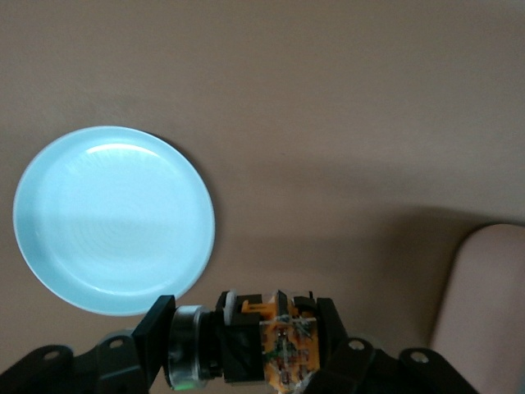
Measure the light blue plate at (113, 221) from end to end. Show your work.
Actual span ≈ 18.4 cm
Opposite edges: (13, 220), (213, 220)
Span in pixels = 213 − 13 = 200 px
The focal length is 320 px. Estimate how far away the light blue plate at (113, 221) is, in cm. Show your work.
Depth = focal length × actual span / span in pixels = 320 × 18.4 / 200 = 29.4 cm
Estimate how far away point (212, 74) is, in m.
0.304
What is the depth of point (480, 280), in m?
0.311
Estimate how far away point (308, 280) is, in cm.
34.8
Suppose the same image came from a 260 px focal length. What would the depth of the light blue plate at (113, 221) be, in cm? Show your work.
Depth = focal length × actual span / span in pixels = 260 × 18.4 / 200 = 23.9 cm
